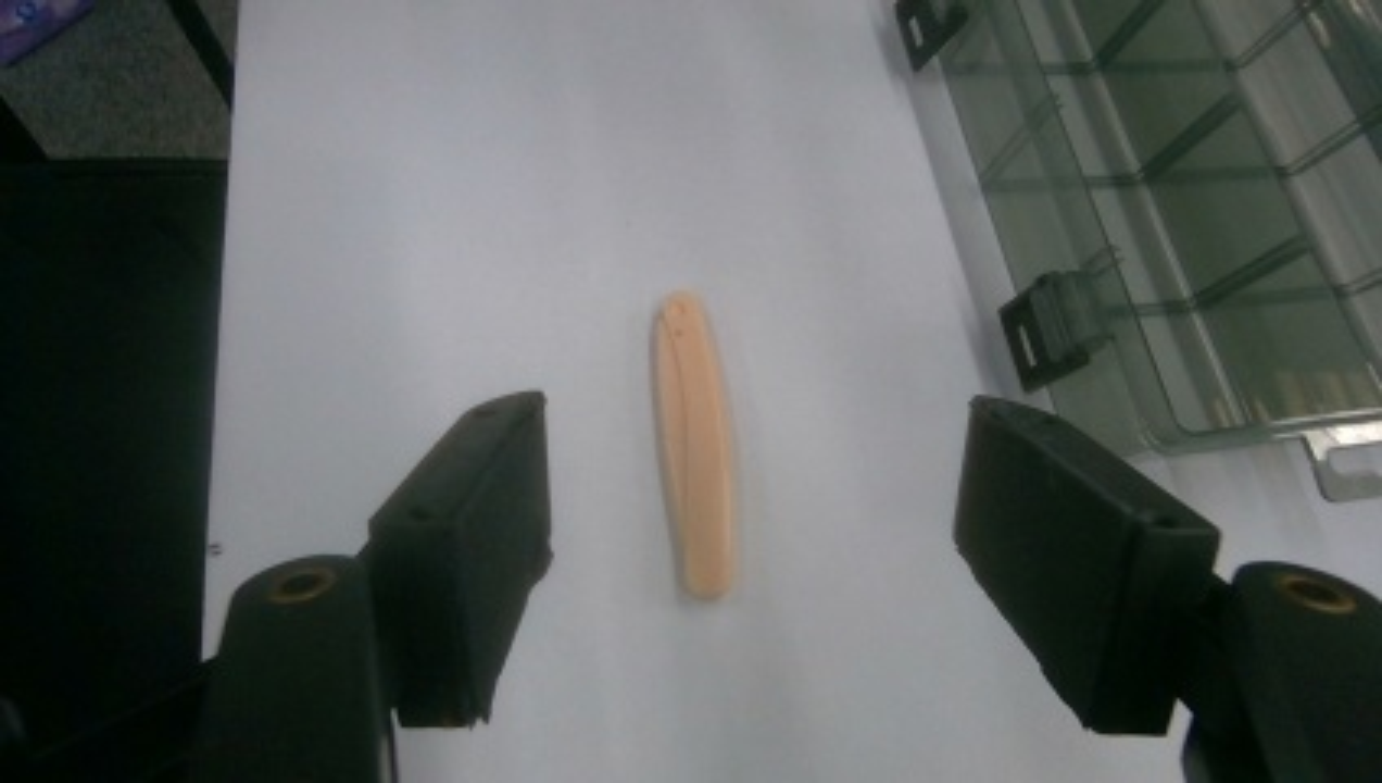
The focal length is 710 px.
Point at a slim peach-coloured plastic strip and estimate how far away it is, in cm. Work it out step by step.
Position in the image: (692, 412)
Edges: (683, 291), (708, 597)
Span in the image = √((708 − 683)² + (597 − 291)²) = 307 px
True span ≈ 8.1 cm
Distance from the camera = focal length × true span / span in the image = 710 × 8.1 / 307 = 18.7 cm
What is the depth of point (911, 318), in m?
0.21
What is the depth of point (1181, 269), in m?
0.23
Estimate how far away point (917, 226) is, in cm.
22.3
